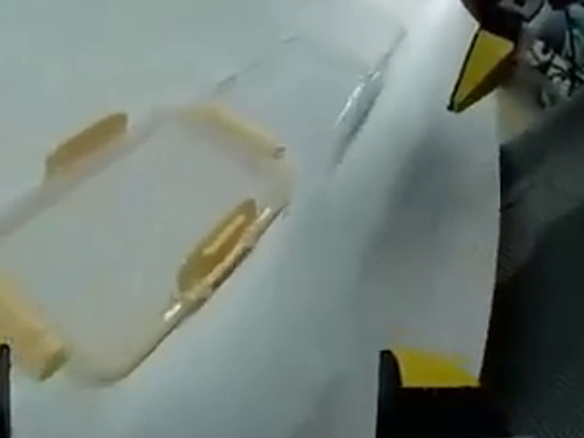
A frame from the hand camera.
Camera distance of the spot at pixel (466,230)? Use m. Answer in a sentence.
Answer:
The distance from the camera to the spot at pixel (466,230) is 0.297 m.
Between the spot at pixel (499,339) and the spot at pixel (22,294), what's closest to the camera? Answer in a sentence.
Answer:
Between the spot at pixel (499,339) and the spot at pixel (22,294), the one more in the foreground is the spot at pixel (22,294).
Find the distance between the spot at pixel (392,135) and the camera. Use m. Answer in a sentence.
Answer:
The spot at pixel (392,135) appears at a camera distance of 0.342 m.
Find the distance between the spot at pixel (481,47) and the camera. Use m. Answer in a sentence.
Answer:
The spot at pixel (481,47) sits 0.186 m from the camera.
Report the depth value at the spot at pixel (433,345). Use m. Answer in a sentence.
Answer:
In camera coordinates, the spot at pixel (433,345) has a depth of 0.226 m.
